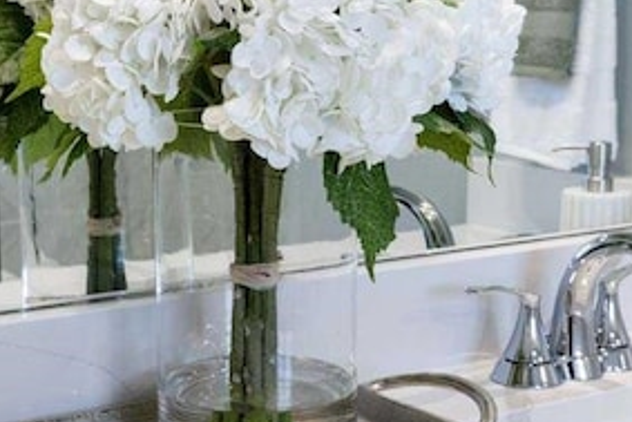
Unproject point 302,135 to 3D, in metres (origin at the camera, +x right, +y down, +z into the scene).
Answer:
(-0.01, -0.05, 0.82)

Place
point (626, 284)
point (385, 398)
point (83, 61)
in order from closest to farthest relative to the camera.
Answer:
point (83, 61) < point (385, 398) < point (626, 284)

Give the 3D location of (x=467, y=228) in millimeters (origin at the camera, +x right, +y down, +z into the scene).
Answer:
(158, 19, 1358)

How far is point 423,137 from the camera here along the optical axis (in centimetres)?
98

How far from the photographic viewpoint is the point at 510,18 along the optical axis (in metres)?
0.93

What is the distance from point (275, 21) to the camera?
0.79m

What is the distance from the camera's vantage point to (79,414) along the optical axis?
105 cm

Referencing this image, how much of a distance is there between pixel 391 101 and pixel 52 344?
390mm

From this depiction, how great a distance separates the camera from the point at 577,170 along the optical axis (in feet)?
4.98

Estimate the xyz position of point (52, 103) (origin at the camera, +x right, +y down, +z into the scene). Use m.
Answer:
(-0.18, -0.07, 0.86)

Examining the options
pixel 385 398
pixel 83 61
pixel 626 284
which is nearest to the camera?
pixel 83 61

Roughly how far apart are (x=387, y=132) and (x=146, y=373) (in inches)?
14.9

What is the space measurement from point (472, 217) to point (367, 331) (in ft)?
0.70

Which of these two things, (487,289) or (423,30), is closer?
(423,30)

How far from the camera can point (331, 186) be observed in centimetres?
91

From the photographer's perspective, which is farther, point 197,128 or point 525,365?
point 525,365

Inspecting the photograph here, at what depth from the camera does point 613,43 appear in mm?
1552

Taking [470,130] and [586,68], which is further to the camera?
[586,68]

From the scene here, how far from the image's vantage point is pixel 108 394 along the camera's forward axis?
1.08 m

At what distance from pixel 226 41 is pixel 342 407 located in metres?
0.32

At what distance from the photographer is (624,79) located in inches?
61.6

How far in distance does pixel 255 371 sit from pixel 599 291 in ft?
1.52

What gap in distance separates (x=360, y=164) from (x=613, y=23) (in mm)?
746
